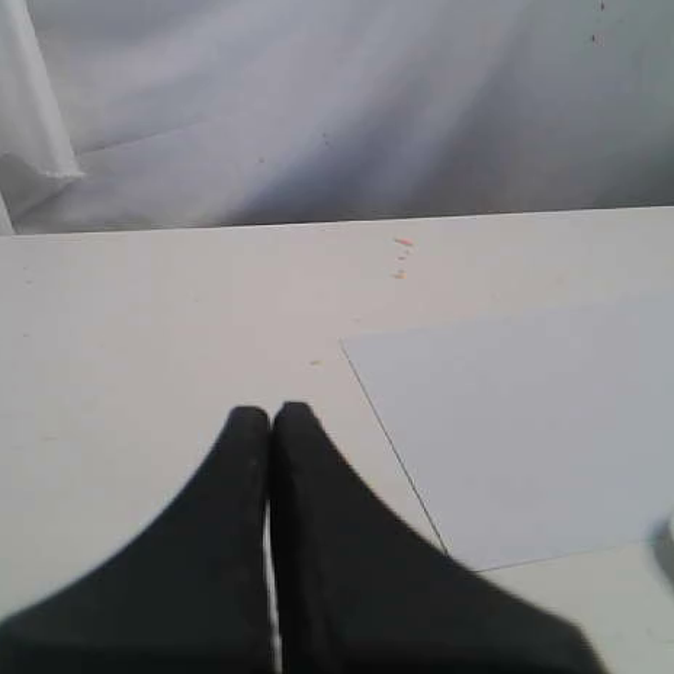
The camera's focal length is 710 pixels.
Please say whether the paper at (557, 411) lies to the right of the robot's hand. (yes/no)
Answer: Yes.
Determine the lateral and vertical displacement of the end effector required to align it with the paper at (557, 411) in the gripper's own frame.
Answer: You'd move 17.6 cm to the right and 14.9 cm down.
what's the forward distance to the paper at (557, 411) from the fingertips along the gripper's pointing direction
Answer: That'd be 28.3 cm.
